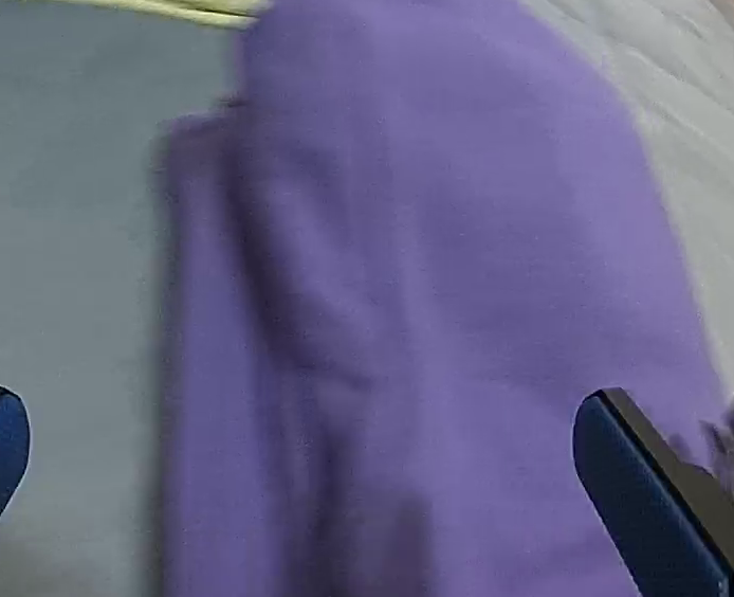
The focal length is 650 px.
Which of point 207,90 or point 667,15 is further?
point 667,15

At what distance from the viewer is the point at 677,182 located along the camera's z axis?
53.5 cm

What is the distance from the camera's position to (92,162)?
0.925 feet

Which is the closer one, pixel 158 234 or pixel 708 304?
pixel 158 234

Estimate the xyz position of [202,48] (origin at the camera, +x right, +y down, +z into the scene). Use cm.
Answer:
(-9.4, -14.4, 35.0)

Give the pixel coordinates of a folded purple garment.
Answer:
(425, 287)

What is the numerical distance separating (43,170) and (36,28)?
0.351 ft

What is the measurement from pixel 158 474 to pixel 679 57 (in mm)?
754

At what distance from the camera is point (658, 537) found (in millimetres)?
95

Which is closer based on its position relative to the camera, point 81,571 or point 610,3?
point 81,571

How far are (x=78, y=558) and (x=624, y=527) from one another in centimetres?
18.3

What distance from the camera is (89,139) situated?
0.287 meters

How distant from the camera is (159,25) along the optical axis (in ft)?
1.134

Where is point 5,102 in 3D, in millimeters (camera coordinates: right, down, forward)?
(-177, -93, 276)

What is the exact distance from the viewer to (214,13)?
365 millimetres

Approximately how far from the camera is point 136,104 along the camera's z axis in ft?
1.019

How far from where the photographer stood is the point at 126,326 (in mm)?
256

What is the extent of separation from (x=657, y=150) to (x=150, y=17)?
0.444 metres
